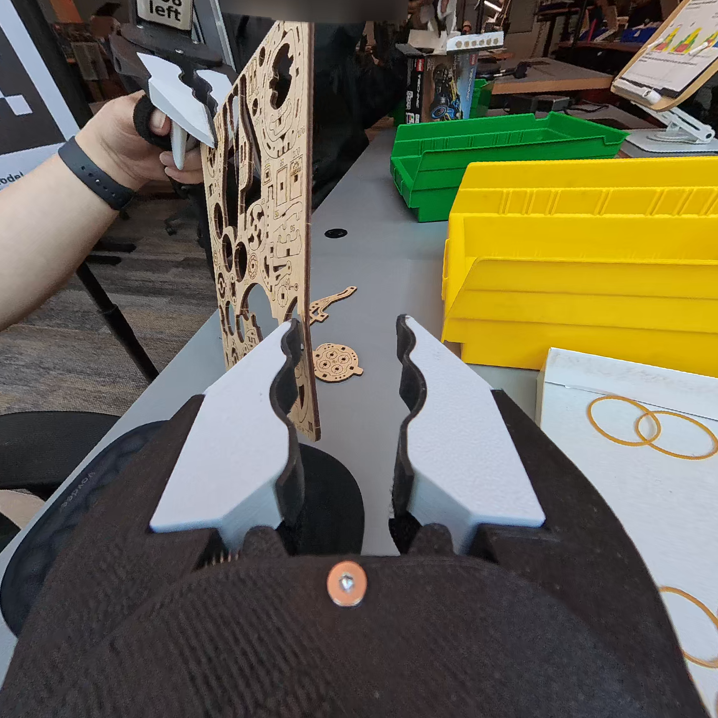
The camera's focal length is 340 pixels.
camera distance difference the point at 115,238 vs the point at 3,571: 218 centimetres
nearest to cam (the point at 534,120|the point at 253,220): the point at 253,220
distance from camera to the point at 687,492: 20 centimetres
